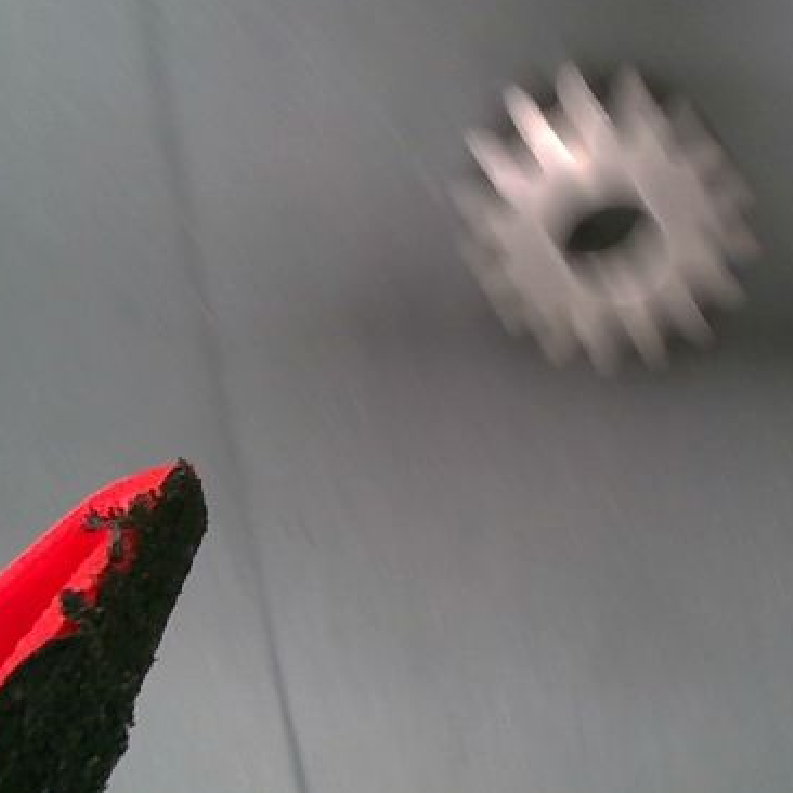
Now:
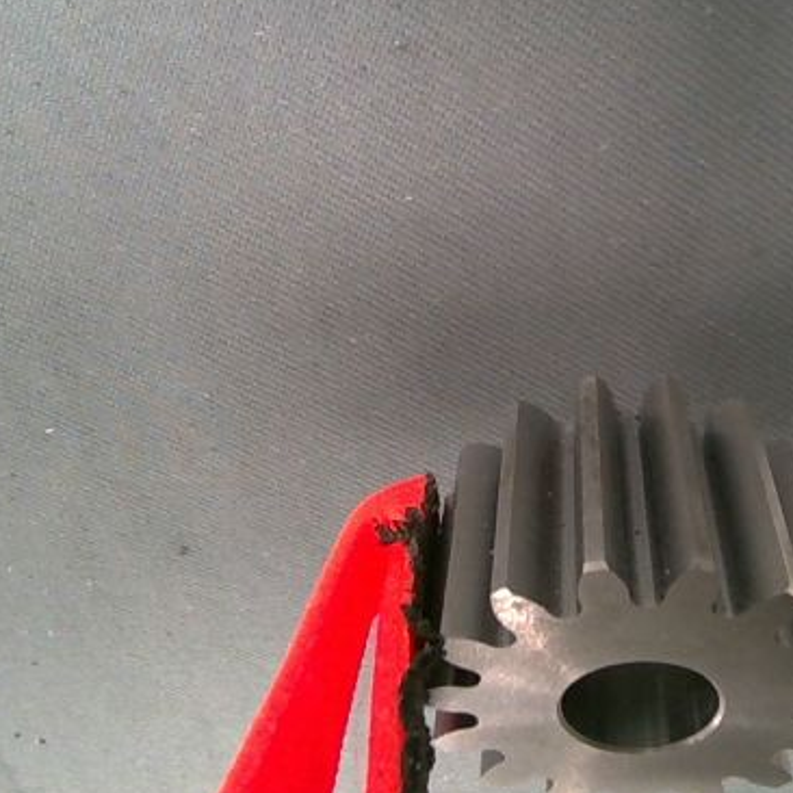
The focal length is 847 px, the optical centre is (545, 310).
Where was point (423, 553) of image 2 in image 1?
on the gripper
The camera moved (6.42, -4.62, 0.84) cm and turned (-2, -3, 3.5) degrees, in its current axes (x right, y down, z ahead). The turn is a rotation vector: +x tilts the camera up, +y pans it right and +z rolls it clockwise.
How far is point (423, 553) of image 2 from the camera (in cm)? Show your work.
In image 1: it moves with the camera, so can't triangulate
Depth by eye ~ 8.2 cm
